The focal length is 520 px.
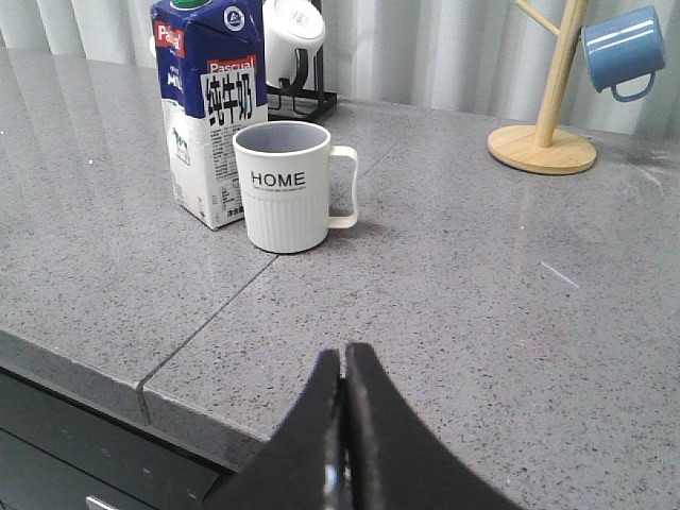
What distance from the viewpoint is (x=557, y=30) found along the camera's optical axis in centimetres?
57.6

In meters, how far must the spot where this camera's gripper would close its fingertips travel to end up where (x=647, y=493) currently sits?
0.244

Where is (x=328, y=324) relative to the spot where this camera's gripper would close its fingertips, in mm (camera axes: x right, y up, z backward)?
(-9, -28, -269)

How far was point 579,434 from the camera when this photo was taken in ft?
1.000

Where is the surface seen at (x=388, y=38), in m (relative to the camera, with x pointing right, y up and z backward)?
(0.080, 0.318, -0.821)

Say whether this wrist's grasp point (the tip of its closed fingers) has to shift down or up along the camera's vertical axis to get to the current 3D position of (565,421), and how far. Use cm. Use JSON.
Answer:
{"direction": "down", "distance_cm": 7.4}

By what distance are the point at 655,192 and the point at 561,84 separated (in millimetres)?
156

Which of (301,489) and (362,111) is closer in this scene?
(301,489)

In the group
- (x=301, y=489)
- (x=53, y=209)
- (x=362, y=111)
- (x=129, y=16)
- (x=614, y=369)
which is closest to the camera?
(x=301, y=489)

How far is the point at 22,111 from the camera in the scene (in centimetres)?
80.6

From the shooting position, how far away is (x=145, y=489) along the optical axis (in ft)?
1.233

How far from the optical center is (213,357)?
0.357 m

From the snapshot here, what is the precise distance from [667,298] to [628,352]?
0.084 metres

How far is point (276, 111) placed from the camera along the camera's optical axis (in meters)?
0.794

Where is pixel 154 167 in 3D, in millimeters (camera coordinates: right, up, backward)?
(-217, 90, -627)

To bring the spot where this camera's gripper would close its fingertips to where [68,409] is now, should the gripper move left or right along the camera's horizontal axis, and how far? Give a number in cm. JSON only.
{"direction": "left", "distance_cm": 19.4}

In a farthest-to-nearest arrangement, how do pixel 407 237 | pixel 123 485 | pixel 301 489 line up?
pixel 407 237
pixel 123 485
pixel 301 489

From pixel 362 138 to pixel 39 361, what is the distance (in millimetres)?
471

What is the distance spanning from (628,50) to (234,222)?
43.3 cm

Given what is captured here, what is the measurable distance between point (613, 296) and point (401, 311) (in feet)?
0.554

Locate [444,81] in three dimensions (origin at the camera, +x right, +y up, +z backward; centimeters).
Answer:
(16.7, 25.0, -81.4)

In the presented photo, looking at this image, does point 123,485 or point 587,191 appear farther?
point 587,191

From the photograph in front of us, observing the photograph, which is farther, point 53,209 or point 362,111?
point 362,111

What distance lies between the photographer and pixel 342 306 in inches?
15.89

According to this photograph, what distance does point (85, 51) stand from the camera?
3.622ft

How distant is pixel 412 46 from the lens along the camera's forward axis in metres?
0.828

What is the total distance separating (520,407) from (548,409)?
0.055 ft
